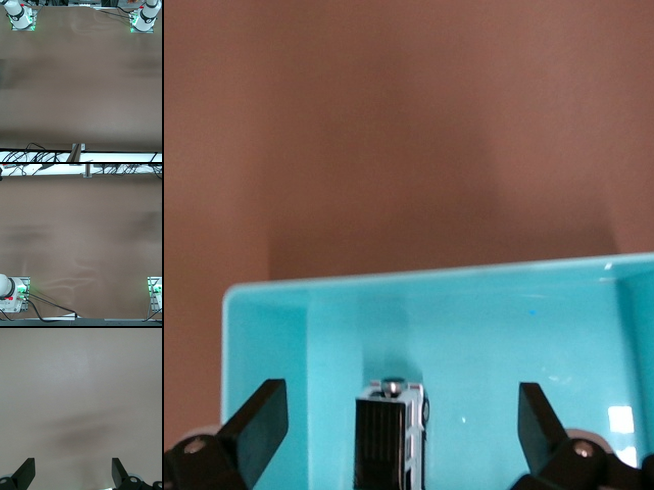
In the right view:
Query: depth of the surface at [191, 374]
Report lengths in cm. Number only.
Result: 44.6
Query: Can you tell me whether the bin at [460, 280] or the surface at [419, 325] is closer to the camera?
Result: bin at [460, 280]
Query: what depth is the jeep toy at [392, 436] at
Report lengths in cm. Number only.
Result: 30.3
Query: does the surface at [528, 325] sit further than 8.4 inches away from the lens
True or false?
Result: True.
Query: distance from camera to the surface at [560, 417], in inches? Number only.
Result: 12.8
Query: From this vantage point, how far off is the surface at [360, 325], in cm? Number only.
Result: 38.7
